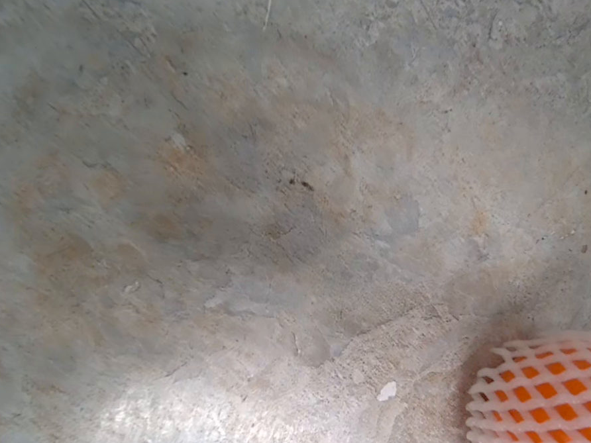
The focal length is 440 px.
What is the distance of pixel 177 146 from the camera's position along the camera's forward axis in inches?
5.26

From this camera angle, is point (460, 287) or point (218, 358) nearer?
point (218, 358)

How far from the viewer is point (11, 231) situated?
0.122 metres

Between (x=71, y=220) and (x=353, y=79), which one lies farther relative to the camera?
(x=353, y=79)

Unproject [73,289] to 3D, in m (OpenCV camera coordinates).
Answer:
(-0.060, 0.018, 0.127)

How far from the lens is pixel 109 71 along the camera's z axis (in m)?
0.127

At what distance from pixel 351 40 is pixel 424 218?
0.202 feet

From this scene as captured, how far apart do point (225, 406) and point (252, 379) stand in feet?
0.039

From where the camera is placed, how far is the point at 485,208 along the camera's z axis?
172 mm

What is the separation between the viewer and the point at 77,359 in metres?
0.128

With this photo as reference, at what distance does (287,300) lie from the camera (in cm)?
14.8

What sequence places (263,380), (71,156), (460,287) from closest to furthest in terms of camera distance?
(71,156) < (263,380) < (460,287)

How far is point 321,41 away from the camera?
0.475 feet

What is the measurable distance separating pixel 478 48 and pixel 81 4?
12.5cm

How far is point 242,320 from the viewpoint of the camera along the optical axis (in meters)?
0.143

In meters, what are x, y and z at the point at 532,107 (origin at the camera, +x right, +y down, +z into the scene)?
(0.094, -0.041, 0.175)

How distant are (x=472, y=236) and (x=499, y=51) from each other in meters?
0.064

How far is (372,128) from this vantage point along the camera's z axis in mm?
153

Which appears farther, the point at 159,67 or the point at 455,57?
the point at 455,57

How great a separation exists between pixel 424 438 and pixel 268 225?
0.352 ft

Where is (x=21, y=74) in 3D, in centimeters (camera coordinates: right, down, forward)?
(-6.5, -3.2, 12.1)

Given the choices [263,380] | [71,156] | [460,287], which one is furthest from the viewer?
[460,287]
